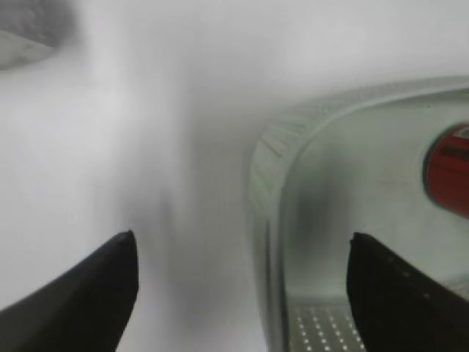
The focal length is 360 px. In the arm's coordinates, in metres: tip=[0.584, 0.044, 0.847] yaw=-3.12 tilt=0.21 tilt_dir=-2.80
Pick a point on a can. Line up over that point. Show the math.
Can: at (448, 171)
Spot straight below the gripper: (213, 186)
Offset right in the picture ≈ 0.120 m
Offset up in the picture ≈ 0.009 m
Picture right, in the arm's axes = (cos(yaw), sin(yaw)) = (cos(-3.12), sin(-3.12)) = (-1.000, -0.022)
Picture up, in the arm's axes = (-sin(yaw), cos(yaw)) = (0.022, -1.000)
Move = offset right · picture right + offset up · picture up = 0.120 · (-1.000, -0.022) + 0.009 · (0.022, -1.000) = (-0.120, -0.012) m
Goal = tip + move = (0.584, 0.044) + (-0.120, -0.012) = (0.464, 0.032) m
Distance to move = √((-0.120)² + (-0.012)²) = 0.121 m
Already lined up (within 0.02 m)? 0.121 ≥ 0.02, so no
